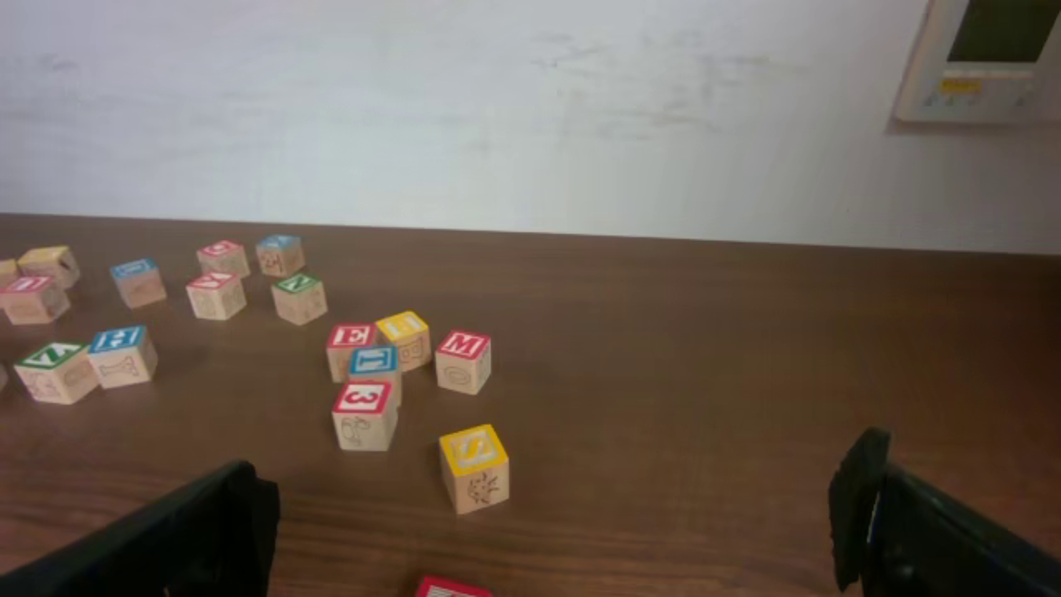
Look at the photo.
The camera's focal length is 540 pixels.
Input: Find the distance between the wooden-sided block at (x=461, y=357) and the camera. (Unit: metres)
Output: 0.365 m
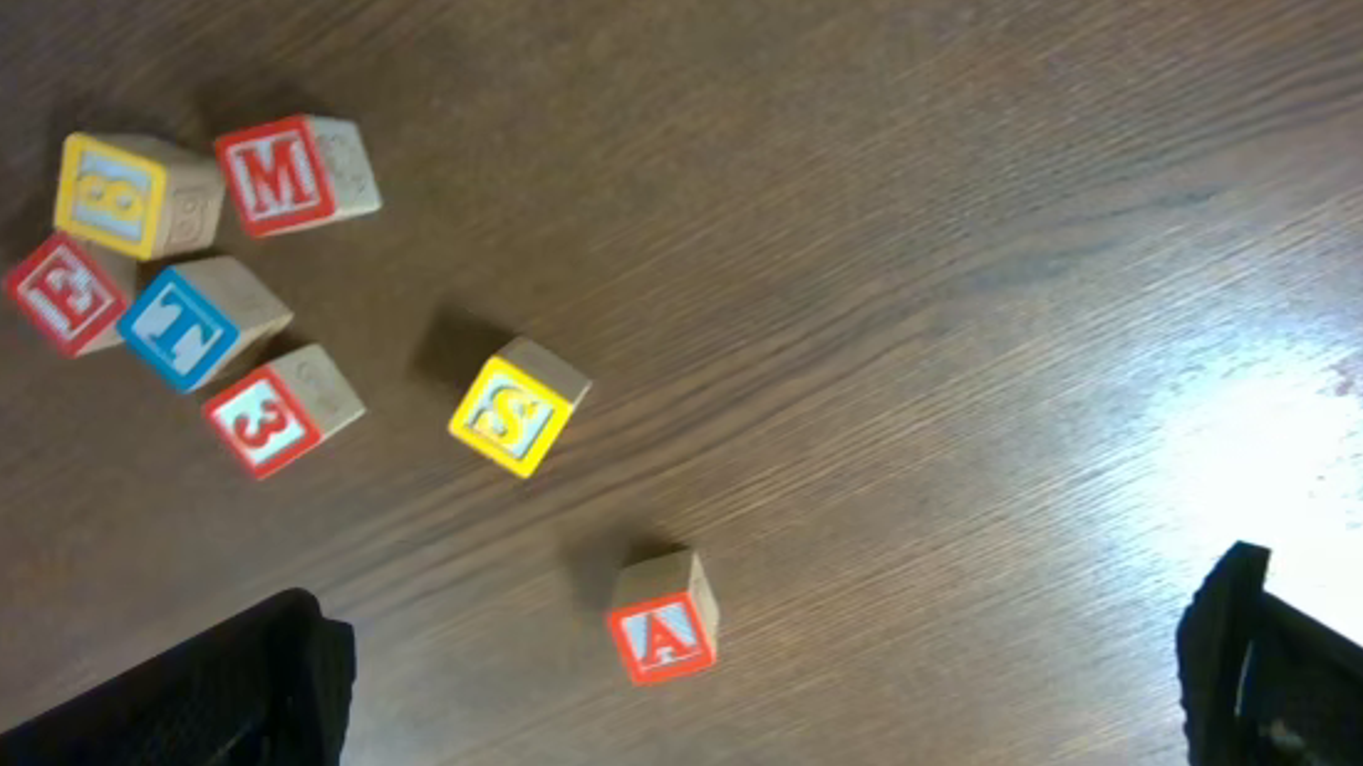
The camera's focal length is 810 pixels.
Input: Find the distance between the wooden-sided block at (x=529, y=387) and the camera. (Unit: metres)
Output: 0.253 m
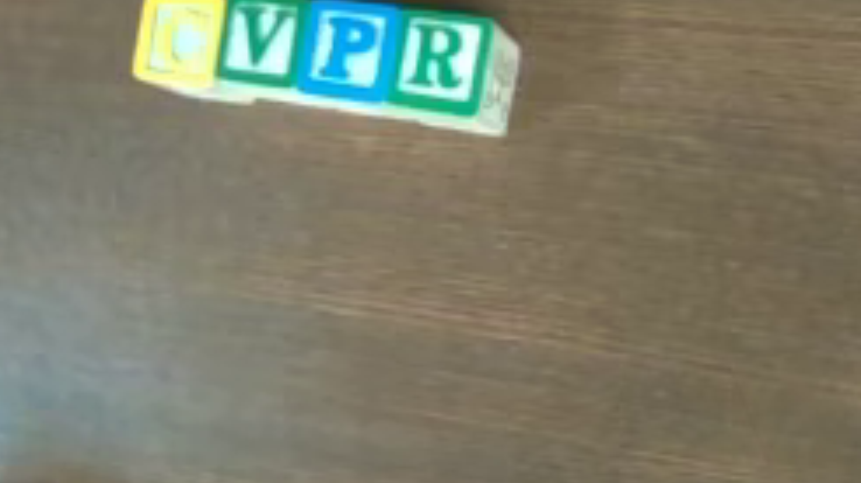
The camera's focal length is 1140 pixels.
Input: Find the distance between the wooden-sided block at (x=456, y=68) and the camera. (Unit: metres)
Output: 0.341 m
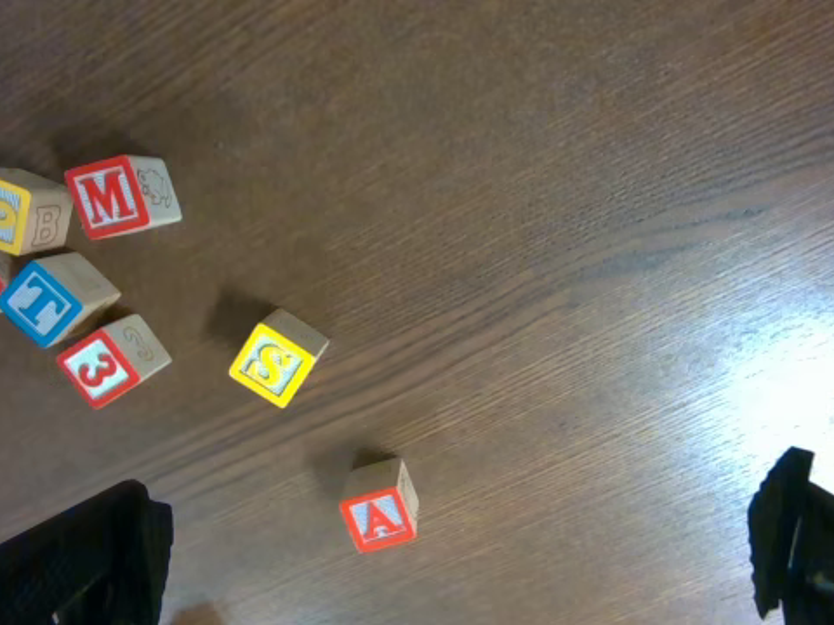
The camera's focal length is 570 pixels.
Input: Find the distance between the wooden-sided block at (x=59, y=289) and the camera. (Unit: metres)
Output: 0.251 m
